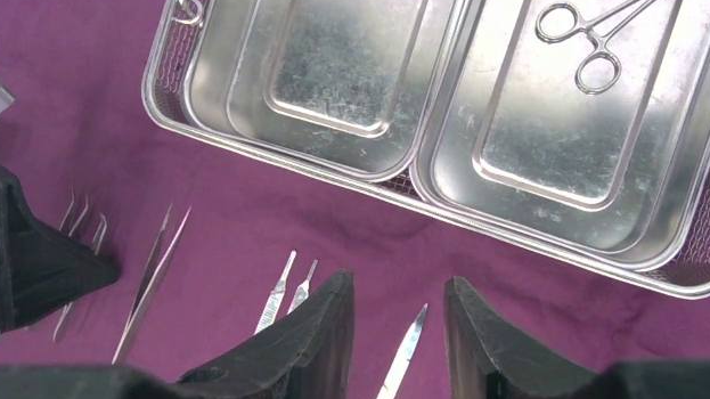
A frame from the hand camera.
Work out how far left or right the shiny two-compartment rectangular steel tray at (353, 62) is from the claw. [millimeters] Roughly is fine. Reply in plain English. 33 mm left or so.
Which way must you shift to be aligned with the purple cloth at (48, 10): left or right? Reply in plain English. The answer is left.
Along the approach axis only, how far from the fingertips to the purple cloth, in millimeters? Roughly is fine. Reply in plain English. It's 294 mm.
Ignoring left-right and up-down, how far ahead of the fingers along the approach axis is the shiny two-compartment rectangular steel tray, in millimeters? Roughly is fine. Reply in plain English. The shiny two-compartment rectangular steel tray: 224 mm.
